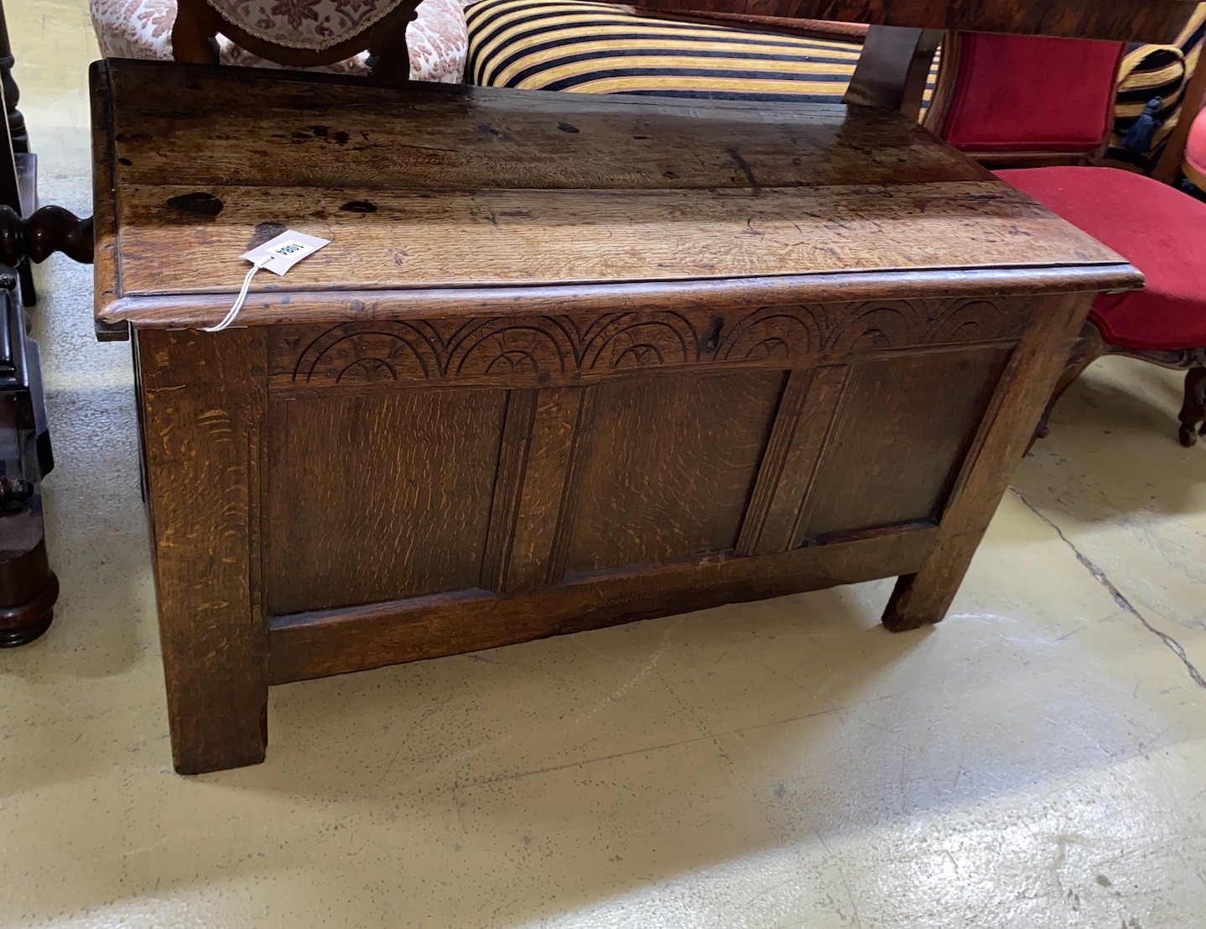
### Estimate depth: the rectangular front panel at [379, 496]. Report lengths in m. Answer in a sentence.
From the viewpoint of this photo, the rectangular front panel at [379, 496] is 1.649 metres away.

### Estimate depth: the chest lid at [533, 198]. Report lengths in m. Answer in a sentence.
From the viewpoint of this photo, the chest lid at [533, 198] is 1.652 metres away.

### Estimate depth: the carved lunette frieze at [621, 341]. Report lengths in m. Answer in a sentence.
From the viewpoint of this photo, the carved lunette frieze at [621, 341] is 1.602 metres away.

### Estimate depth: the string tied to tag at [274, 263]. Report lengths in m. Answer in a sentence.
From the viewpoint of this photo, the string tied to tag at [274, 263] is 1.460 metres away.

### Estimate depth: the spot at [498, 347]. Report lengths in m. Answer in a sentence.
From the viewpoint of this photo, the spot at [498, 347] is 1.555 metres away.

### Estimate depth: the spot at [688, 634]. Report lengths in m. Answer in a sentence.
From the viewpoint of this photo, the spot at [688, 634] is 2.081 metres away.

